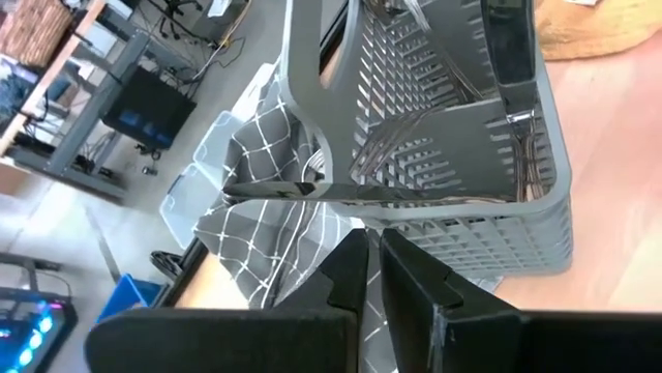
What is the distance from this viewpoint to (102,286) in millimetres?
2393

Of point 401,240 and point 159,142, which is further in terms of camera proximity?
point 159,142

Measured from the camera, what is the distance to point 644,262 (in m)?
0.205

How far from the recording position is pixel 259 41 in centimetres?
258.4

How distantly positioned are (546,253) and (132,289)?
6.939 ft

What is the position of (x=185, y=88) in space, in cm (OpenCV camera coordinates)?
(-130.5, -88.8, 293.0)

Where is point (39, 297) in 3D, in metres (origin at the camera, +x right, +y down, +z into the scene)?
(-2.175, 0.798, 2.450)

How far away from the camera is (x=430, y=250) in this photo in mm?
190

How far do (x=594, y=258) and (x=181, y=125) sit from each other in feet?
9.716

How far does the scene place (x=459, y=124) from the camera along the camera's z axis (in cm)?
19.2

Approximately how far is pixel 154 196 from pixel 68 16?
1.336m

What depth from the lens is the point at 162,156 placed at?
271.1 centimetres

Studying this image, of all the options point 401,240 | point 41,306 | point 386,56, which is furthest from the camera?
point 41,306

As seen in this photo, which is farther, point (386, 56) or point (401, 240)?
point (386, 56)

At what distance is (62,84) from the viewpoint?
2.518 meters

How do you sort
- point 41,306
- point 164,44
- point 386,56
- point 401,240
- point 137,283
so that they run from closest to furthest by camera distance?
point 401,240 < point 386,56 < point 137,283 < point 41,306 < point 164,44

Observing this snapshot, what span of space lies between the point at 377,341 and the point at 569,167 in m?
0.189

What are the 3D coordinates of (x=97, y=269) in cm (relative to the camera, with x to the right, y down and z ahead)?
(-181.1, 61.4, 254.1)

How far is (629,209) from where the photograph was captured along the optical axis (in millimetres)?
220

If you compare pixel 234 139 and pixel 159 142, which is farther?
pixel 159 142

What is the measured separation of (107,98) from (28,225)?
2.653 meters

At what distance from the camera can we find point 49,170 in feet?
8.115
